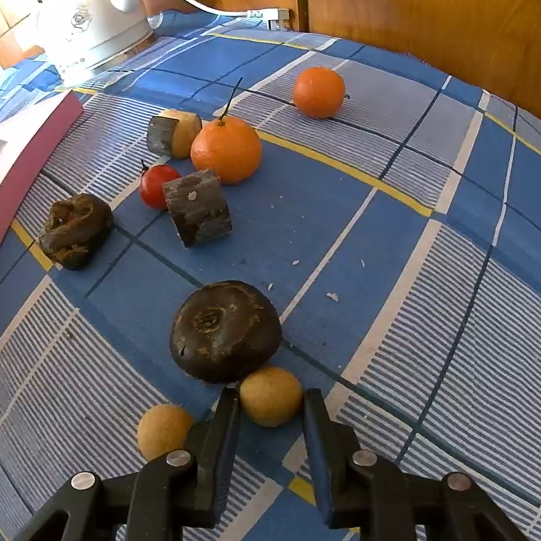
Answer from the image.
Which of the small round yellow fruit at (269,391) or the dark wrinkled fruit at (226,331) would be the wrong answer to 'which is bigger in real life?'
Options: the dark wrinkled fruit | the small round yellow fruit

the small round yellow fruit

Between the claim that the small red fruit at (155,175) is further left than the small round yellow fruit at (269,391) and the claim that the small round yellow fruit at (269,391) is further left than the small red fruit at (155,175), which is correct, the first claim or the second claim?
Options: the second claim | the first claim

the first claim

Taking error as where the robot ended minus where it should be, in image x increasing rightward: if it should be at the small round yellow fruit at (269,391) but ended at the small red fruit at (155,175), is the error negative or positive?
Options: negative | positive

negative

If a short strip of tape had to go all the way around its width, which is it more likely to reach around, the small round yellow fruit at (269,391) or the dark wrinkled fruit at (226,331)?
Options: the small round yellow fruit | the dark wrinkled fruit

the small round yellow fruit

